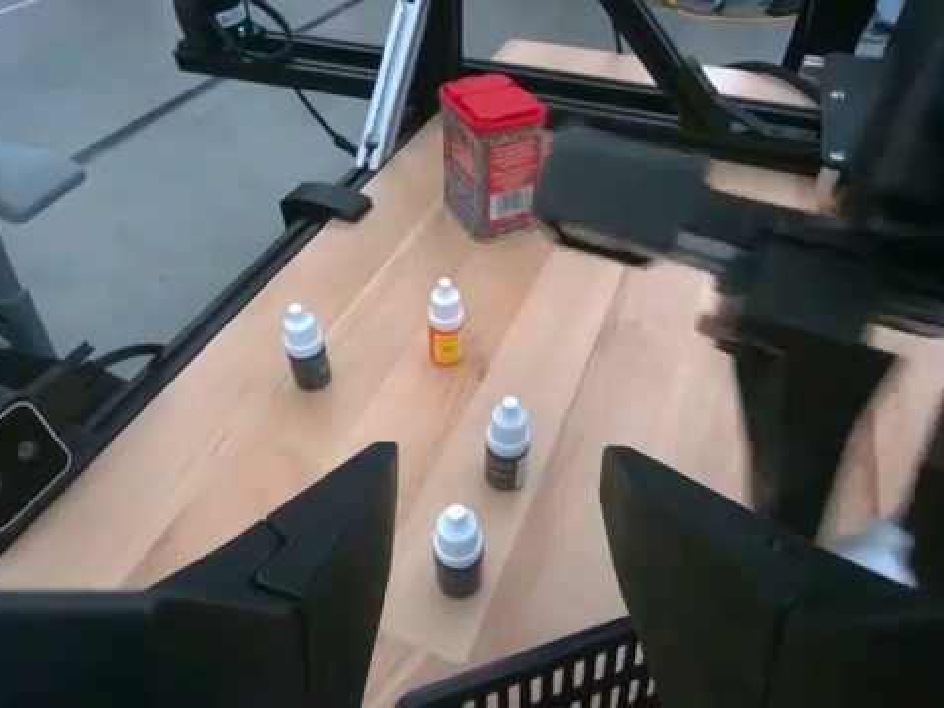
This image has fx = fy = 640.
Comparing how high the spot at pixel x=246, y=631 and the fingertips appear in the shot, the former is lower.
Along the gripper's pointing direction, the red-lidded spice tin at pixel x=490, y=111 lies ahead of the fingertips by 29.4 centimetres.
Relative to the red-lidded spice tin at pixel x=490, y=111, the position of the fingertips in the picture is lower.
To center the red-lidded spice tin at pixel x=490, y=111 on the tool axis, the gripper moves 1.0 centimetres to the right and 6.0 centimetres up.
